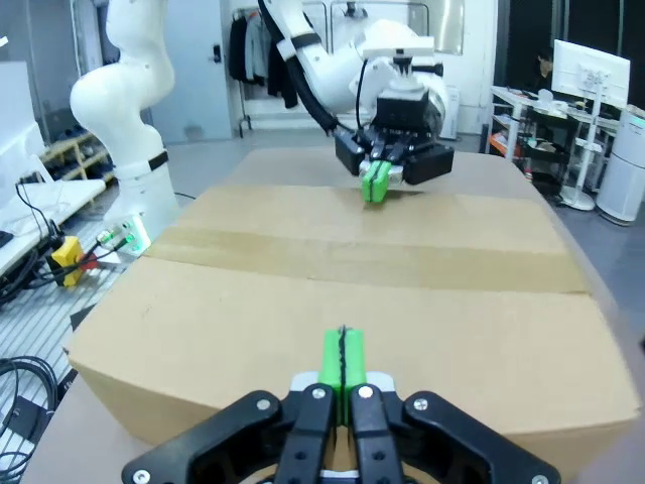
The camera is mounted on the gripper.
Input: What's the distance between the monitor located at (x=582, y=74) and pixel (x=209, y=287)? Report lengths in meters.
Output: 2.912m or so.
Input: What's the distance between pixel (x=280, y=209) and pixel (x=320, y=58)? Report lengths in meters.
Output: 0.280m or so.
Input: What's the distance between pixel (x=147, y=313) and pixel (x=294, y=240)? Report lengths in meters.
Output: 0.124m or so.
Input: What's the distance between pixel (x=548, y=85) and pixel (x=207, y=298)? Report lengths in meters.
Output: 4.023m or so.
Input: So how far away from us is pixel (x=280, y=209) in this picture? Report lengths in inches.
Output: About 12.7in from the camera.
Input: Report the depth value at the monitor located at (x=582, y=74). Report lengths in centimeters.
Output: 191.0cm from the camera.
